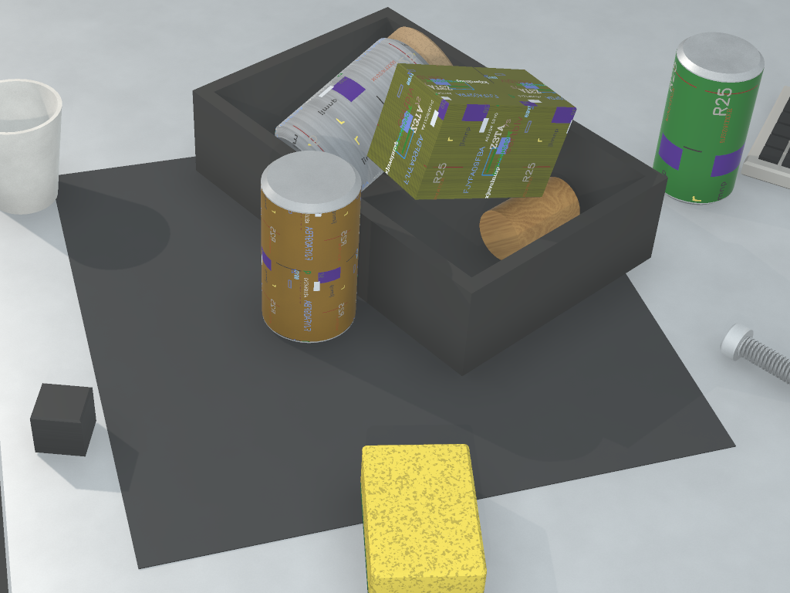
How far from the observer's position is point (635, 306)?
1.080 m

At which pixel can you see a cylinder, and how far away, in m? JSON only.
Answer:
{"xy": [528, 218], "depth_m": 1.086}

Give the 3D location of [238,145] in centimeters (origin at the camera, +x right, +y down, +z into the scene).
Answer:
(-11.6, -11.2, 110.9)

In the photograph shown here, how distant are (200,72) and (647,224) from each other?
0.424m

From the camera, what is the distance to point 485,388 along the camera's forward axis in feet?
3.309

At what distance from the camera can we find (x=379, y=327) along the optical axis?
41.29 inches

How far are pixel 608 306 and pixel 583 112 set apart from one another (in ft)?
0.815

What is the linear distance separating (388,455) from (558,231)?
215 mm

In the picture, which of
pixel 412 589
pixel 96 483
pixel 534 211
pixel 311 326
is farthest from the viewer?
pixel 534 211

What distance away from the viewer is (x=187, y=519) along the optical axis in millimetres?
910

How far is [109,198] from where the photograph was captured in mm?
1143

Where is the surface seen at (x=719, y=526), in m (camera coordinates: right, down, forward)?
(0.202, 0.143, 0.929)

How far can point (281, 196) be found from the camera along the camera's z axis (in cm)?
95.7

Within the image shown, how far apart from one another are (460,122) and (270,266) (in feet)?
0.527

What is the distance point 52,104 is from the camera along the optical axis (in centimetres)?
111.0

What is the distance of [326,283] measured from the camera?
99.5cm

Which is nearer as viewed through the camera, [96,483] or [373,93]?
[96,483]

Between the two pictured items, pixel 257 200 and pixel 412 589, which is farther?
pixel 257 200
